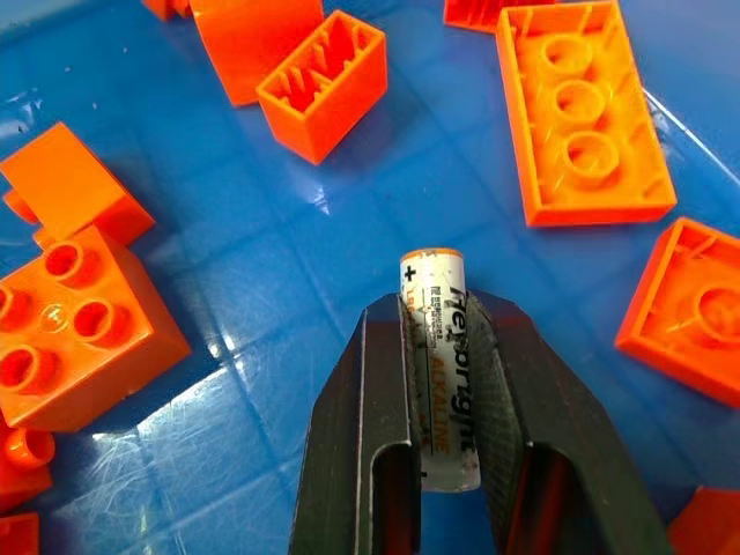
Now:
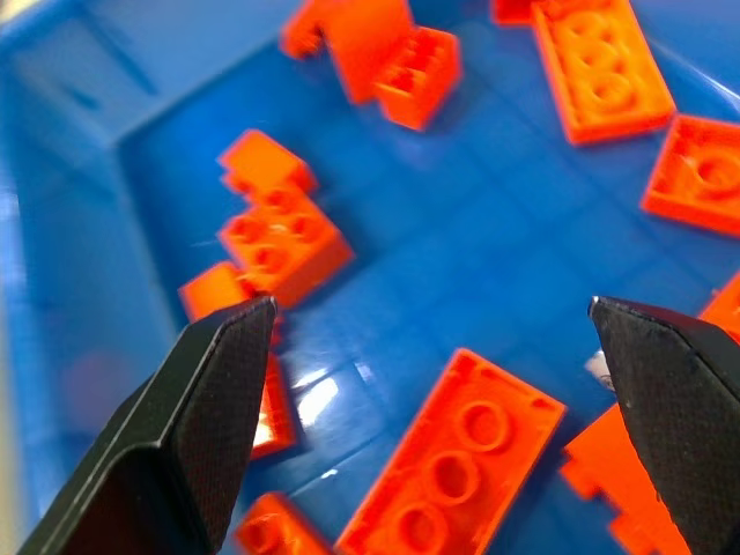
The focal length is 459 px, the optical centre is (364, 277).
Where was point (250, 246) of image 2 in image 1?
[3, 337]
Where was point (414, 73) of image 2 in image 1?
[318, 80]
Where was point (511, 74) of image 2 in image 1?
[458, 100]
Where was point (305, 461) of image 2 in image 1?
out of view
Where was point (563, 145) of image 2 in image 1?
[519, 222]
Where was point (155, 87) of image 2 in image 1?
out of view
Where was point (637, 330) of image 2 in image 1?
on the gripper
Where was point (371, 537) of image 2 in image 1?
out of view
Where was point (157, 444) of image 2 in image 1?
on the gripper
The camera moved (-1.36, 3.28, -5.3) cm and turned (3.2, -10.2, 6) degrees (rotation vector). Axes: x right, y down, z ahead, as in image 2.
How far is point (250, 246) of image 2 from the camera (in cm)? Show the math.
In image 1: (3, 337)
Lens distortion: small
Corrected for the turn = (3, 337) rotated by (-3.2, 10.2, -6) degrees = (125, 385)
Shift in y = 385 - 246 = 139 px
Pixels from centre = 385 - 277 = 108 px
Depth = (focal length * move down - pixels from centre * move ahead) / shift = (459 * 3.28 - 108 * (-5.3)) / 139 = (1505.52 - (-572.4)) / 139 = 2077.92 / 139 = 14.9 cm
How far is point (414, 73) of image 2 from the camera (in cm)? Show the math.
In image 1: (318, 80)
Lens distortion: small
Corrected for the turn = (318, 80) rotated by (-3.2, 10.2, -6) degrees = (381, 112)
Shift in y = 112 - 73 = 39 px
Pixels from centre = 112 - 277 = -165 px
Depth = (focal length * move down - pixels from centre * move ahead) / shift = (459 * 3.28 - (-165) * (-5.3)) / 39 = (1505.52 - 874.5) / 39 = 631.02 / 39 = 16.2 cm
